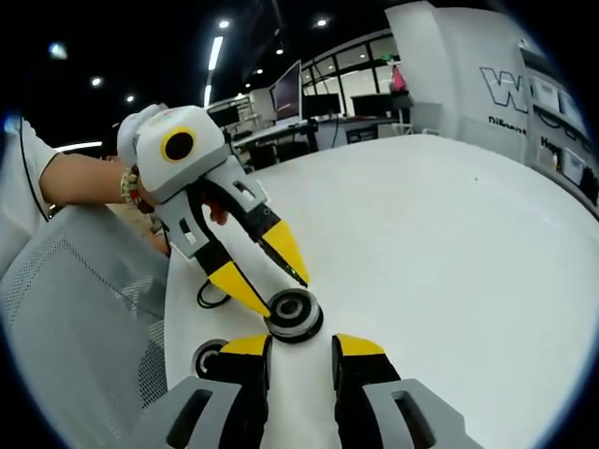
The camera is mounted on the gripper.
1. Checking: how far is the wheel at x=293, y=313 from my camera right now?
13.2 centimetres
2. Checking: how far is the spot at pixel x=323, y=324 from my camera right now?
14.1 centimetres
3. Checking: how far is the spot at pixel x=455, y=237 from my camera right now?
18.2 centimetres
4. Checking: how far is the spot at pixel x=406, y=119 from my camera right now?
187.7 centimetres
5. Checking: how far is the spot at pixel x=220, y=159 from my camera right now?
15.1 centimetres
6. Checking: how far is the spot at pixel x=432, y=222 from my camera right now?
21.3 centimetres
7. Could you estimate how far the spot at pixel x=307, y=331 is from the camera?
12.5 centimetres
